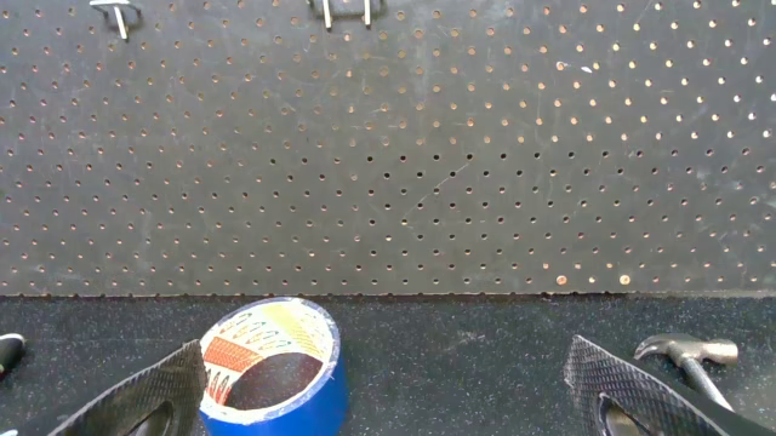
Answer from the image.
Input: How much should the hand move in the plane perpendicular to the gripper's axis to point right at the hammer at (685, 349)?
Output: right by 19.6 cm; down by 12.5 cm
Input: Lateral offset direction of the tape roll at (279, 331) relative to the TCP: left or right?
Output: left
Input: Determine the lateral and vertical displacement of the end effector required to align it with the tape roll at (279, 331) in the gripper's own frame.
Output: left by 7.6 cm; down by 12.1 cm
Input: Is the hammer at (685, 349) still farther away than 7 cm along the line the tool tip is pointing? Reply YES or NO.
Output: YES
